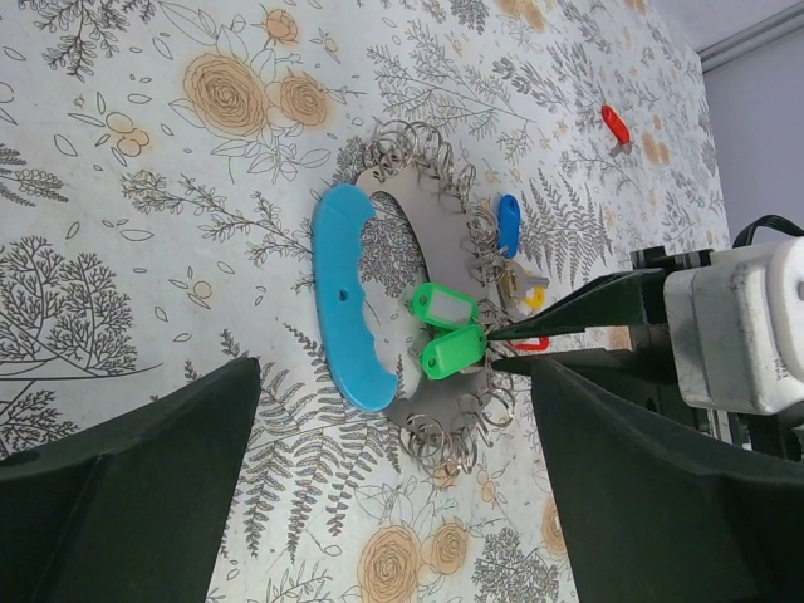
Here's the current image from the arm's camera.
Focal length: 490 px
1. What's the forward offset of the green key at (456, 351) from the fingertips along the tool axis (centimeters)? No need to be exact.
The fingertips would draw level with the green key at (456, 351) after a forward move of 8 cm.
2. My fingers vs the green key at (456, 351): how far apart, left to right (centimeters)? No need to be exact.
Taken left-right from the claw, the green key at (456, 351) is located 3 cm right.
